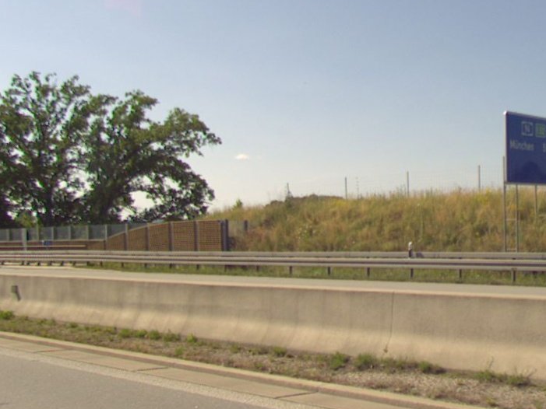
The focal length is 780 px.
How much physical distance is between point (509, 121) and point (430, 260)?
533 cm

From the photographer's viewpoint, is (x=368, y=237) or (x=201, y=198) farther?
(x=201, y=198)

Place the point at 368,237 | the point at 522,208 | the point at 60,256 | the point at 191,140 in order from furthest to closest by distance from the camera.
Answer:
the point at 191,140 → the point at 60,256 → the point at 368,237 → the point at 522,208

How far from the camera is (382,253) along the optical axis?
3111 centimetres

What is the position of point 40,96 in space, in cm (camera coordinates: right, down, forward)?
(-2113, -974, 7590)

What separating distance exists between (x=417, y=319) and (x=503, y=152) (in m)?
18.2

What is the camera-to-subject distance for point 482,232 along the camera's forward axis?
93.6ft

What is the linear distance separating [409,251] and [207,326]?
15.5m

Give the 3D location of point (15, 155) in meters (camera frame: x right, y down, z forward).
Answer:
(-25.43, -4.72, 82.49)

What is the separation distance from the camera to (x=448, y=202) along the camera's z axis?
3158 centimetres

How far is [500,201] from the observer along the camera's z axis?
29803 mm

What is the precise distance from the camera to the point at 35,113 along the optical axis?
75.2 m

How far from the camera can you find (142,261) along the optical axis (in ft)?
122

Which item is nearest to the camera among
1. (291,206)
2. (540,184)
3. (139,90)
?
(540,184)

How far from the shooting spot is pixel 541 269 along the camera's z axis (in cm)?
2160

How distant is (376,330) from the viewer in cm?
852

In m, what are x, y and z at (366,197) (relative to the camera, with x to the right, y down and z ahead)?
(4.53, -0.35, 36.94)

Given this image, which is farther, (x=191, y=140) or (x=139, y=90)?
(x=139, y=90)

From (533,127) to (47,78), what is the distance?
194ft

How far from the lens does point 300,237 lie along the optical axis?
116ft

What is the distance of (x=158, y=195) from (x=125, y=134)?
21.4 ft

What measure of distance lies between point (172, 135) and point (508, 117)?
4910cm

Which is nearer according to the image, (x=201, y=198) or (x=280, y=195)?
(x=280, y=195)
